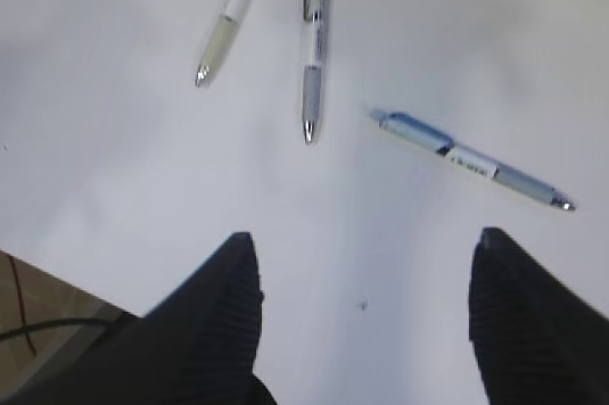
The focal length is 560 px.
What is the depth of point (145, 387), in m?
0.066
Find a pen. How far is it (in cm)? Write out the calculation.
Location: (401, 124)
Edges: (380, 115), (575, 209)
Span in the image = √((575 − 380)² + (209 − 115)²) = 216 px
True span ≈ 14.1 cm
Distance from the camera = focal length × true span ÷ span in the image = 560 × 14.1 ÷ 216 = 36.6 cm
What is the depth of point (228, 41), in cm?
40.4
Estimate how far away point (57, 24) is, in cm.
42.3
